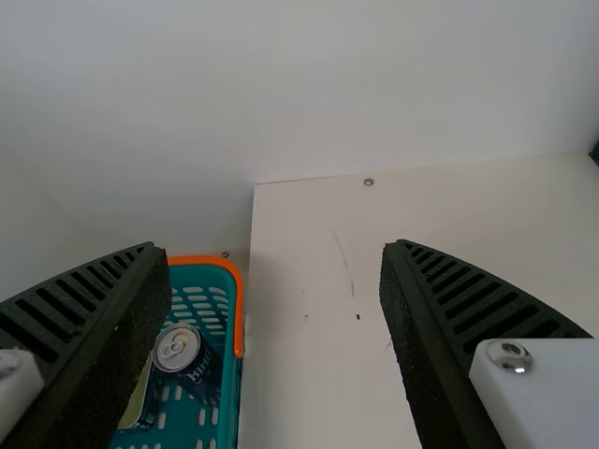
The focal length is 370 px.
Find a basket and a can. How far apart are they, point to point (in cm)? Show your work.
Basket: pixel (207, 284), depth ≈ 44.7 cm
Can: pixel (183, 355), depth ≈ 39.0 cm
Gap across the image ≈ 6.7 cm
Depth gap = 44.7 - 39.0 = 5.7 cm
Straight-line distance = √(gap across the image² + depth gap²) = √(6.7² + 5.7²) = 8.8 cm
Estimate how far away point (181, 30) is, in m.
0.384
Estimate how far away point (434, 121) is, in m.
0.474
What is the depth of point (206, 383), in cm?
42.3
